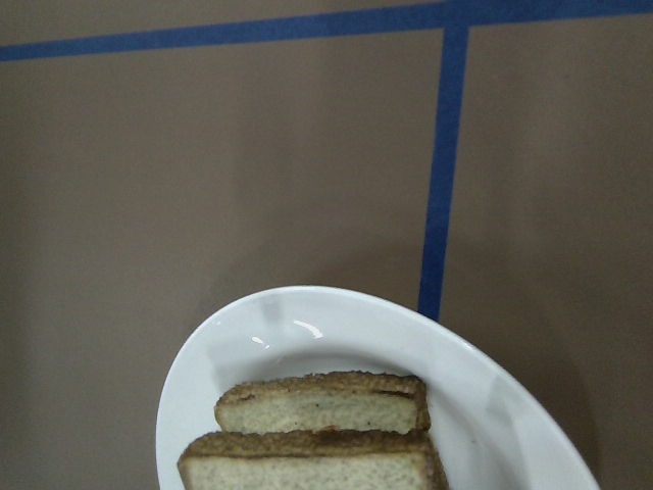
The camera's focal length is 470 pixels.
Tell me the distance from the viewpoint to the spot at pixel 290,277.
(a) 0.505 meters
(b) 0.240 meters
(b)
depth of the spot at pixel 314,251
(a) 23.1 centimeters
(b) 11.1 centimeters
(a)
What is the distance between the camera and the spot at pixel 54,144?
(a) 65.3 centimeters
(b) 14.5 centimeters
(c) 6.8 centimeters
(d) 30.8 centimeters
(d)
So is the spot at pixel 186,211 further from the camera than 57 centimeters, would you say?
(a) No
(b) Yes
(a)
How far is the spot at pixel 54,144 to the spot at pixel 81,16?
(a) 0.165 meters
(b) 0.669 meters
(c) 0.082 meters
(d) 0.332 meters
(c)
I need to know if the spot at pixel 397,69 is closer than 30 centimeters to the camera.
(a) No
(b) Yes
(b)
